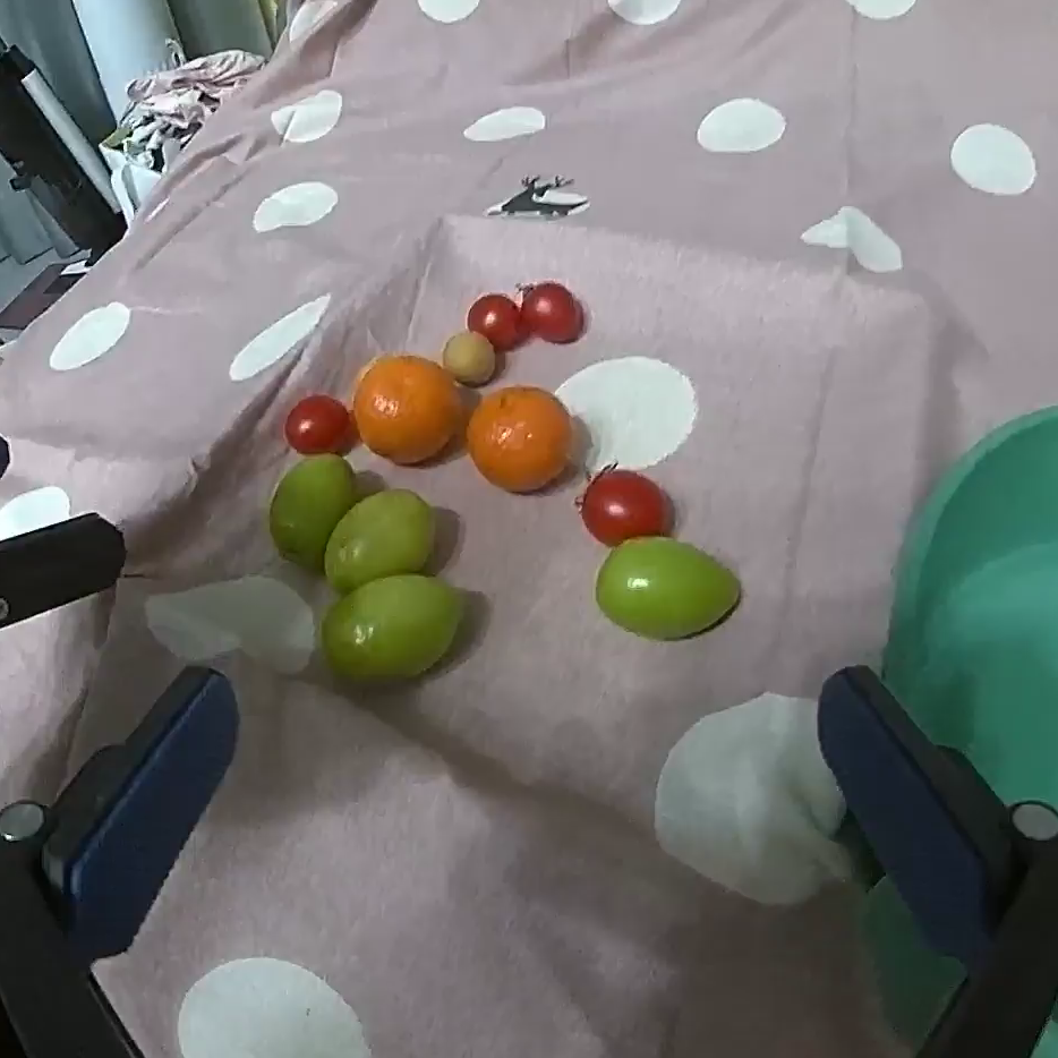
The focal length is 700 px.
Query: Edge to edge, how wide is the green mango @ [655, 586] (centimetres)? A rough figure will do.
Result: 4cm
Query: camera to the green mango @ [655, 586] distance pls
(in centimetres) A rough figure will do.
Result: 21cm
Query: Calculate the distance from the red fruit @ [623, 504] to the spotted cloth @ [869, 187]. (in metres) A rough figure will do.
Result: 0.32m
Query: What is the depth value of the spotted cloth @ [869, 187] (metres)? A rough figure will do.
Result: 0.40m
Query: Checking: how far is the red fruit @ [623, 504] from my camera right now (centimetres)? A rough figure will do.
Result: 25cm
